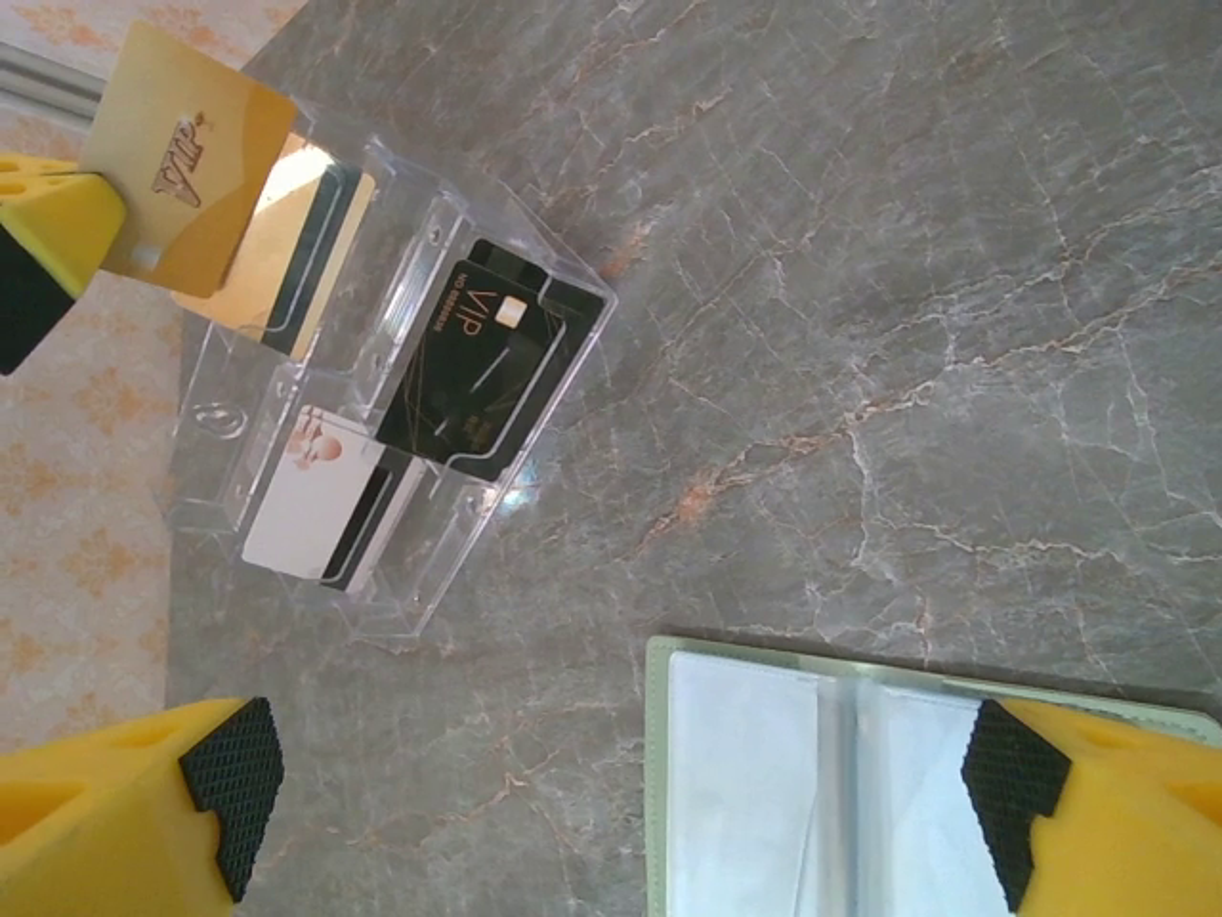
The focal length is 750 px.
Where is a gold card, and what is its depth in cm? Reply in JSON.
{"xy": [188, 134], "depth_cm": 25.8}
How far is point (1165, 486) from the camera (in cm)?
16.9
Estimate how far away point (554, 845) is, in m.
0.29
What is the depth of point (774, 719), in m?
0.22
